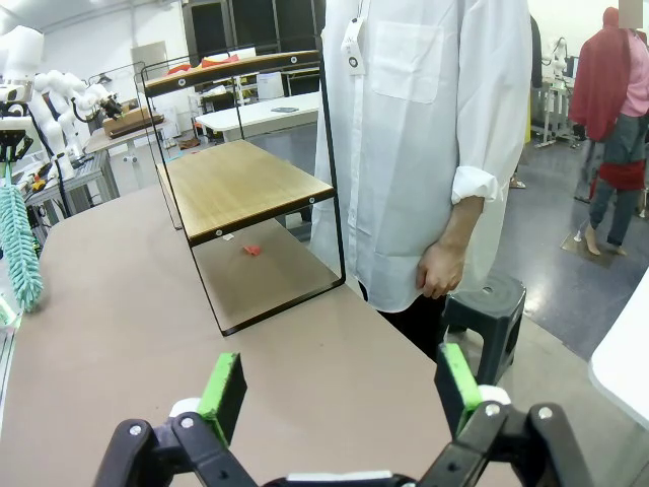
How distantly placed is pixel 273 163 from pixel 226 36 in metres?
6.737

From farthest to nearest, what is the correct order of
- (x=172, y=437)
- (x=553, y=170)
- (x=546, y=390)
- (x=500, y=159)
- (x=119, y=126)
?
(x=553, y=170) > (x=119, y=126) > (x=546, y=390) > (x=500, y=159) > (x=172, y=437)

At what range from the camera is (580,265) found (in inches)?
68.84

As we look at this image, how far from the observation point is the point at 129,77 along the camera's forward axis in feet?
16.407

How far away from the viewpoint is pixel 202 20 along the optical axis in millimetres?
5393

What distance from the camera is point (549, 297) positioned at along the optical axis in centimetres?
158.2

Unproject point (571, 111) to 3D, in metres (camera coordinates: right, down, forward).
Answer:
(1.357, -0.788, 1.576)

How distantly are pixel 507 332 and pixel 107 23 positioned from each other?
6.675 metres

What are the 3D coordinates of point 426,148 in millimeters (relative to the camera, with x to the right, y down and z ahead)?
(169, -176, 577)

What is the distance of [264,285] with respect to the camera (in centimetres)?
59.0

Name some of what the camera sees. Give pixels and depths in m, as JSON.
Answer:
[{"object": "counter", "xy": [152, 305], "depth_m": 0.567}]

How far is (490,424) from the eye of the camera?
3.34 inches

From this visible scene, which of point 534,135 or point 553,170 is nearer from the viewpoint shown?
point 553,170

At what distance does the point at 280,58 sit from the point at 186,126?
570.2 centimetres

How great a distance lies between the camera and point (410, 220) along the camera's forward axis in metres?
0.655

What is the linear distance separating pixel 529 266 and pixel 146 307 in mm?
1916

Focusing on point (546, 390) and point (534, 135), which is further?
point (534, 135)

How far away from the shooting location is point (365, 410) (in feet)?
1.238
